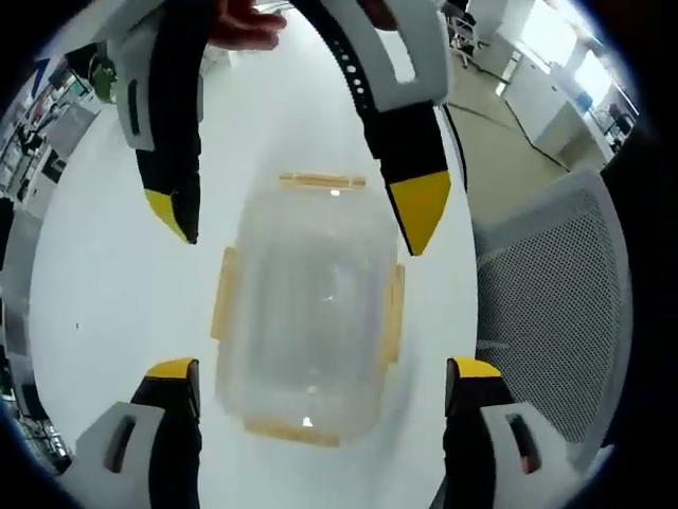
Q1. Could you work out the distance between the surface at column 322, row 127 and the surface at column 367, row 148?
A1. Approximately 6.7 centimetres

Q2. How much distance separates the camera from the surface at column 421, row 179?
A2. Approximately 6.5 centimetres

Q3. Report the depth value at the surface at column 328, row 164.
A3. Approximately 24.2 centimetres

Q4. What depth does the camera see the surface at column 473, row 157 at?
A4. Approximately 120.4 centimetres

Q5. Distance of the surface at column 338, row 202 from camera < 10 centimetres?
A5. No

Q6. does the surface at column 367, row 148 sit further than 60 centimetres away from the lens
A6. No

